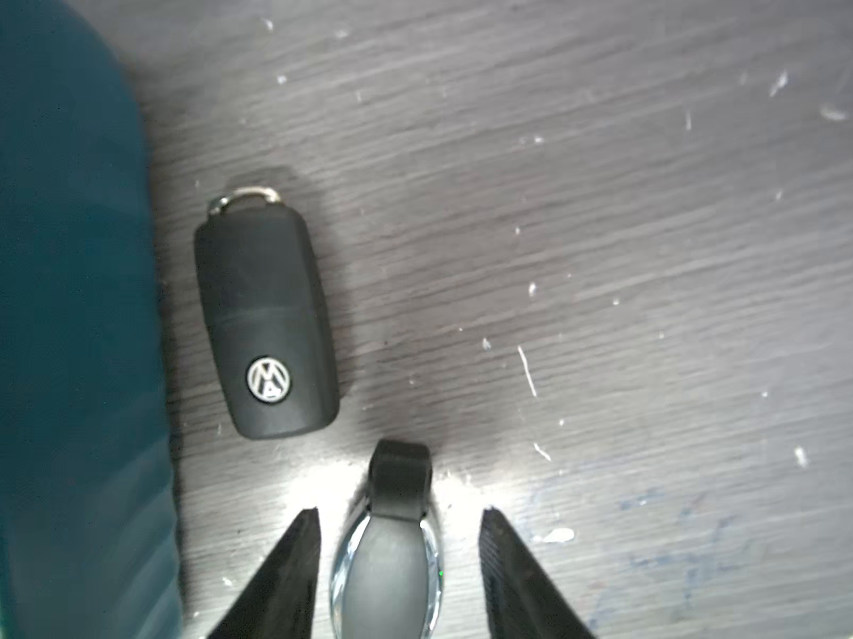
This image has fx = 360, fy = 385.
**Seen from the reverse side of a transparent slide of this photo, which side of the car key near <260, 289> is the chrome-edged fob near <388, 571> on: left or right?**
left

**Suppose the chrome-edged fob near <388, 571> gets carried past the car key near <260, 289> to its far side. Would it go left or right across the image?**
left

